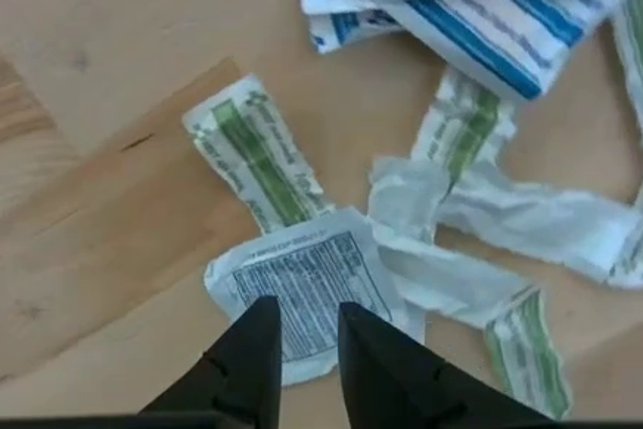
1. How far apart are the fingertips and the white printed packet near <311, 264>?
3.0 cm
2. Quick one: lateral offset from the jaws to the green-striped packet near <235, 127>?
2.0 cm left
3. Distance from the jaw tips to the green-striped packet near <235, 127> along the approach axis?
3.0 cm
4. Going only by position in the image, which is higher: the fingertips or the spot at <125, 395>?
the fingertips
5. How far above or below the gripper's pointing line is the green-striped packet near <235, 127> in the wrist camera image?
4.0 cm up
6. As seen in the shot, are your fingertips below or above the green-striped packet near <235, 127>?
below
